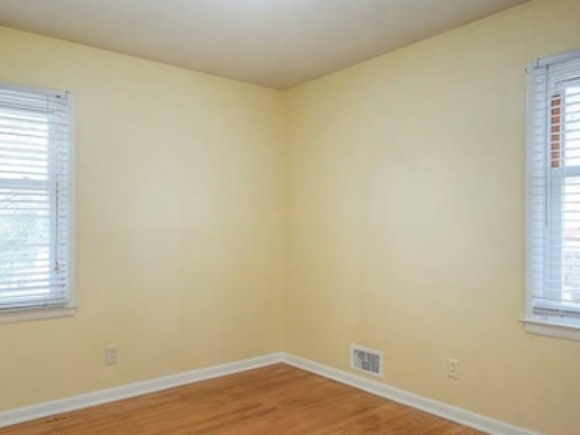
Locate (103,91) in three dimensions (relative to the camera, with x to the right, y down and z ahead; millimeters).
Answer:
(-1366, -919, 3169)

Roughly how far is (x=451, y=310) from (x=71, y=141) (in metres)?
2.84

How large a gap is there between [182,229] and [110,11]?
5.46 ft

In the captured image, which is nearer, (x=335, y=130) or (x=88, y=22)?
(x=88, y=22)

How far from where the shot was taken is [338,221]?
3904 millimetres

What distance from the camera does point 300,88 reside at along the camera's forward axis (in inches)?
168

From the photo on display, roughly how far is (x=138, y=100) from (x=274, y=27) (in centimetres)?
115

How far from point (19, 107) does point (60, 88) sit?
321 mm

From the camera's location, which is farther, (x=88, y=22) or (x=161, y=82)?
(x=161, y=82)

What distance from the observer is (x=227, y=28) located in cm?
300

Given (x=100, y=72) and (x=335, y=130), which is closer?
(x=100, y=72)

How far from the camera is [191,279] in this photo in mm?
3664

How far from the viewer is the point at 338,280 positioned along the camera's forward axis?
153 inches

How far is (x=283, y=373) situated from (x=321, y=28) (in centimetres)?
276

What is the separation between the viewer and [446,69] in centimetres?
329

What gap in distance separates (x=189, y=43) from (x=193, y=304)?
6.61 feet

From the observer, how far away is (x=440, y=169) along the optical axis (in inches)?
130

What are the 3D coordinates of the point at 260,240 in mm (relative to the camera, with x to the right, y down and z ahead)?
(-299, 216, 4203)

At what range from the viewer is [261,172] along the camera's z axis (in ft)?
13.9

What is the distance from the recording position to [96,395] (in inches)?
119

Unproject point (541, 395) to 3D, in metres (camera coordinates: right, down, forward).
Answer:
(1.41, 1.03, 2.82)

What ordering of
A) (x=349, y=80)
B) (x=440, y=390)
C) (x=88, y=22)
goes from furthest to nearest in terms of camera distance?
(x=349, y=80) > (x=440, y=390) > (x=88, y=22)

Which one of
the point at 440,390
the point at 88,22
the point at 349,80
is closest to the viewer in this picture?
the point at 88,22
